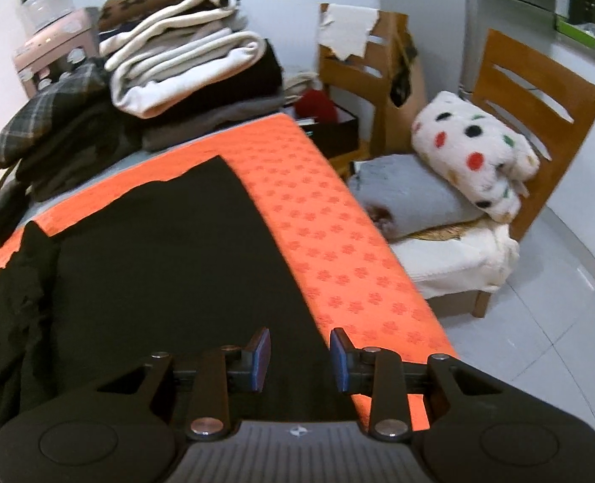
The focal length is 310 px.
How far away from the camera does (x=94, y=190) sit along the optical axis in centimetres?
44.2

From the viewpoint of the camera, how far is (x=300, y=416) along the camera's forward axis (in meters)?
0.191

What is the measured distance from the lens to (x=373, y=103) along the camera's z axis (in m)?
0.934

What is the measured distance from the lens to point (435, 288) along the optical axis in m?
0.699

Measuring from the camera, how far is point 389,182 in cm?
72.8

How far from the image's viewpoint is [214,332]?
9.46 inches

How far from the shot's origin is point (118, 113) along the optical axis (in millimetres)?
425

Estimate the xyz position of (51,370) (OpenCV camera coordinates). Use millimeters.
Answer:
(-247, 124, 222)

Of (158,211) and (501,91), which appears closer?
(158,211)

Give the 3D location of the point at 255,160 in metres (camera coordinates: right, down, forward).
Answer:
(-0.057, -0.110, 0.413)

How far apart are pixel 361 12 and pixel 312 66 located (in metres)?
0.358

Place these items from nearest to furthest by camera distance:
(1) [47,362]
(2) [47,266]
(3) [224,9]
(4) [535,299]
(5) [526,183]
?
1. (1) [47,362]
2. (2) [47,266]
3. (3) [224,9]
4. (5) [526,183]
5. (4) [535,299]

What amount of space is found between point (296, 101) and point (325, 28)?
1.070 ft

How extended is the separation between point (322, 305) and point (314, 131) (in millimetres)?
742

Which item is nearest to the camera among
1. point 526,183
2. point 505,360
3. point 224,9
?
point 224,9

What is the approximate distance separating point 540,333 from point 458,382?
1205 mm

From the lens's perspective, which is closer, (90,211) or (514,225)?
(90,211)

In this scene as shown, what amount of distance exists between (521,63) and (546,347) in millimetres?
948

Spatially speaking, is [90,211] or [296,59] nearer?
[90,211]

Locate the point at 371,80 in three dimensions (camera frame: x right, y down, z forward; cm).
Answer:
(23.6, -52.1, 90.0)

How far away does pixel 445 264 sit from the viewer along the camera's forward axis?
0.667 m

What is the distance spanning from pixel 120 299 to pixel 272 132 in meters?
0.323

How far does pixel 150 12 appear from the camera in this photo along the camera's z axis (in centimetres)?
34.8
